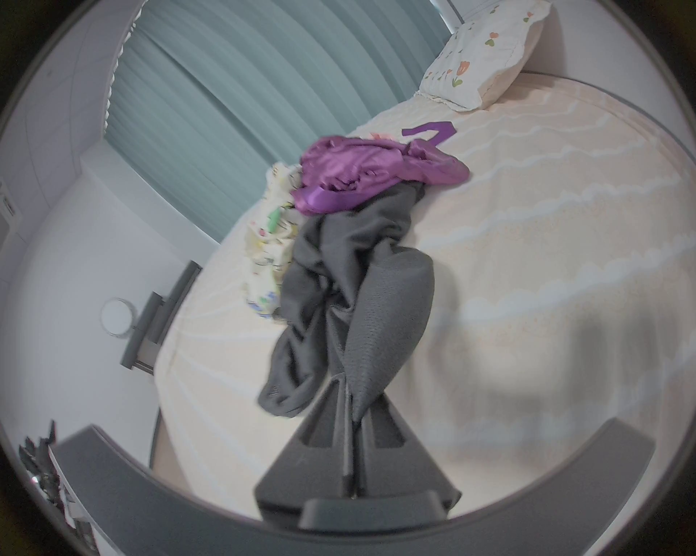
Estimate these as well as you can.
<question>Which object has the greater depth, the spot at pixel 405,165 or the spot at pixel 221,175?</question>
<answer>spot at pixel 221,175</answer>
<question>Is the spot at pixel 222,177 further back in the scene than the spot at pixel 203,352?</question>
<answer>Yep.</answer>
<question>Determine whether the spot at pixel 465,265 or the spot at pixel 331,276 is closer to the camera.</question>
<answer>spot at pixel 465,265</answer>
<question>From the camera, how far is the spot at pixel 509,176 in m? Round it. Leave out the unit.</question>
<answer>0.14</answer>
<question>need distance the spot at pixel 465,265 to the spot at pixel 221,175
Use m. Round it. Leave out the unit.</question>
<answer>2.26</answer>
